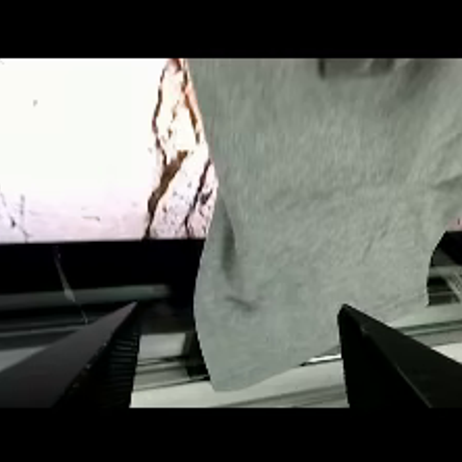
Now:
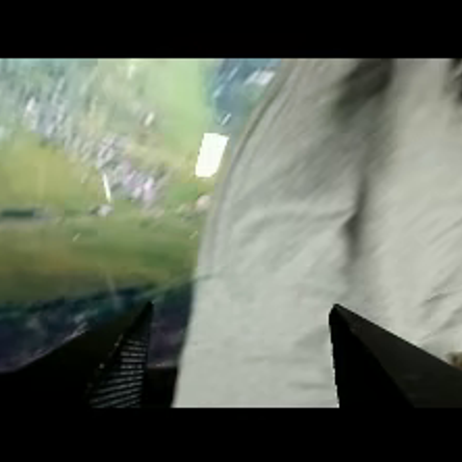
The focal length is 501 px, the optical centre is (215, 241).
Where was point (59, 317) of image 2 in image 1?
out of view
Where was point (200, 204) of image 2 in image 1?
out of view
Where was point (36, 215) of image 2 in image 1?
out of view
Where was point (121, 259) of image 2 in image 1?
out of view
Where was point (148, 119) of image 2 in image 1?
out of view
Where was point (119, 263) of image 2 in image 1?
out of view
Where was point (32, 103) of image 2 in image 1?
out of view
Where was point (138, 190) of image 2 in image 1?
out of view
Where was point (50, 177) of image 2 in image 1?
out of view
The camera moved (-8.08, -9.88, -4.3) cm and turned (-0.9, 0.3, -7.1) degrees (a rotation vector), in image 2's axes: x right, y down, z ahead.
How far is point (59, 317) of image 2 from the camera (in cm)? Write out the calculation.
In image 1: out of view, so can't triangulate
Estimated depth ≈ 26.0 cm
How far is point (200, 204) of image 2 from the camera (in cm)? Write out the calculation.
In image 1: out of view, so can't triangulate
Estimated depth ≈ 24.4 cm
